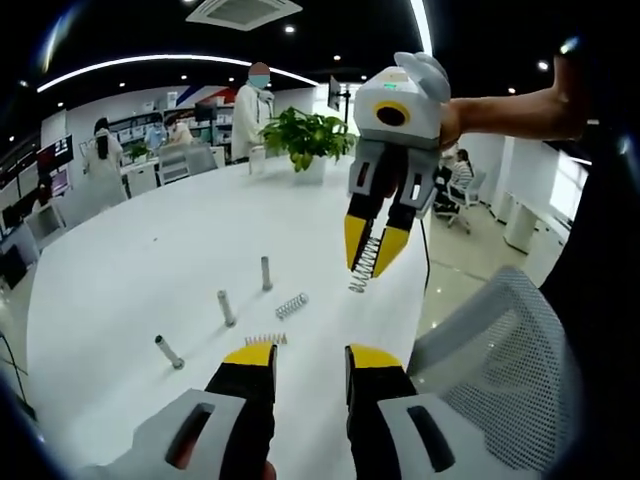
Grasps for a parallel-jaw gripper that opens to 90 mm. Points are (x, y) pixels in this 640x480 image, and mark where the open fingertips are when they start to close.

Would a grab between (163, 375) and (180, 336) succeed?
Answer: Yes

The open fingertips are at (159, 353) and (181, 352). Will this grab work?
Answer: Yes

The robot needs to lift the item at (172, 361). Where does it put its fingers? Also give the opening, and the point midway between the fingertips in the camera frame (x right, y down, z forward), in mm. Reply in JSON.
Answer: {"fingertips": [[154, 354], [187, 355]], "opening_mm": 47, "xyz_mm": [-164, 120, 177]}

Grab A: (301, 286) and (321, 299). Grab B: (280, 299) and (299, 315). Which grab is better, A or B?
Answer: B

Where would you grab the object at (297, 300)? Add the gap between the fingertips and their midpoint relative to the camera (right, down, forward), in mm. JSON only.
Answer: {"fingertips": [[268, 322], [311, 290]], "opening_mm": 90, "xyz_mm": [-34, 81, 300]}

